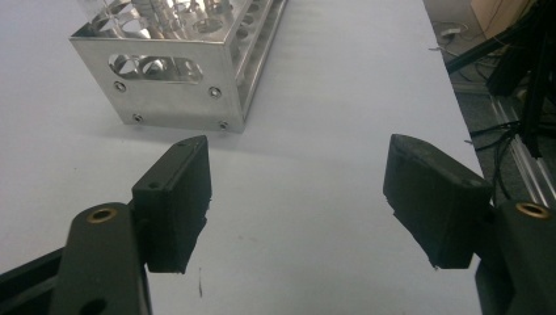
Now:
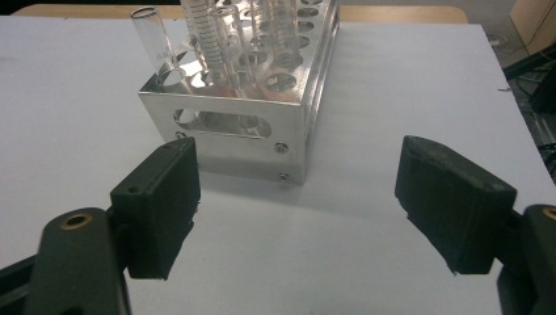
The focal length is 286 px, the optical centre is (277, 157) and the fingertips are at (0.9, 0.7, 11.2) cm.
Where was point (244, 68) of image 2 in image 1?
[175, 15]
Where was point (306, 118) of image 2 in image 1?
[237, 63]
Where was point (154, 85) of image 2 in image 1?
[85, 32]
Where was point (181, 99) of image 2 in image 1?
[112, 43]
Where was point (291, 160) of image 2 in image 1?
[226, 105]
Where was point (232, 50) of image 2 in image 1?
[165, 0]
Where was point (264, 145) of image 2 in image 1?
[198, 90]
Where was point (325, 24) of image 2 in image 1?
out of view
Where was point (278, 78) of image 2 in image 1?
[206, 22]
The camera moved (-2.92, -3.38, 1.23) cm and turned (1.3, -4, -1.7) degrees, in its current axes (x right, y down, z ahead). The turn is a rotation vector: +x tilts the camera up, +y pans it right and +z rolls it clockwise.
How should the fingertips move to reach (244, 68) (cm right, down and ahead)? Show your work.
In image 1: (175, 15)
Lens distortion: small
With the camera's turn undone = (175, 15) rotated by (-1.3, 4, 1.7) degrees = (202, 23)
Shift in y = 23 - 68 = -45 px
Pixels from centre = 23 - 157 = -134 px
Depth = (focal length × move down - pixels from centre × move ahead) / shift = (286 × (-3.38) - (-134) × 1.23) / (-45) = (-966.68 - (-164.82)) / (-45) = -801.86 / (-45) = 17.8 cm
Right of the camera = (x - centre x) × depth / focal length = (244 - 277) × 17.8 / 286 = -2.1 cm
Down from the camera = (y - centre y) × depth / focal length = (68 - 157) × 17.8 / 286 = -5.5 cm
Offset = (right, down, depth) - fingertips = (-2.1, -5.5, 17.8) - (0.9, 0.7, 11.2) = (-3.0, -6.2, 6.6) cm
Between the fingers? no
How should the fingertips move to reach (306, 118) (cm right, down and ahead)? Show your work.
In image 1: (237, 63)
Lens distortion: small
With the camera's turn undone = (237, 63) rotated by (-1.3, 4, 1.7) degrees = (260, 70)
Shift in y = 70 - 118 = -48 px
Pixels from centre = 70 - 157 = -87 px
Depth = (focal length × move down - pixels from centre × move ahead) / shift = (286 × (-3.38) - (-87) × 1.23) / (-48) = (-966.68 - (-107.01)) / (-48) = -859.67 / (-48) = 17.9 cm
Right of the camera = (x - centre x) × depth / focal length = (306 - 277) × 17.9 / 286 = 1.8 cm
Down from the camera = (y - centre y) × depth / focal length = (118 - 157) × 17.9 / 286 = -2.4 cm
Offset = (right, down, depth) - fingertips = (1.8, -2.4, 17.9) - (0.9, 0.7, 11.2) = (0.9, -3.1, 6.7) cm
Between the fingers? no
